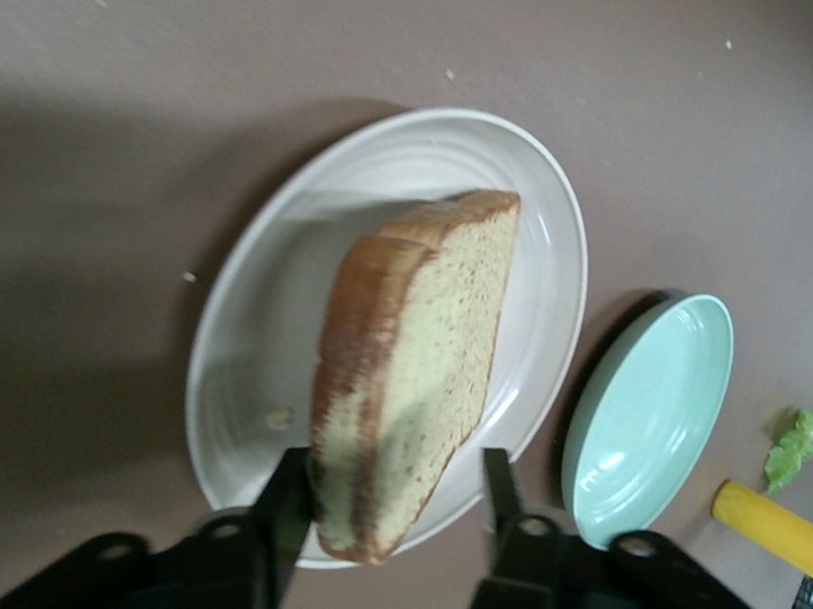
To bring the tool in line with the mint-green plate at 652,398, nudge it right.
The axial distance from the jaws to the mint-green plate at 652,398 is 27.1 centimetres.
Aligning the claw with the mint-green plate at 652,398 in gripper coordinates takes 18.0 centimetres to the right and 6.8 centimetres down.
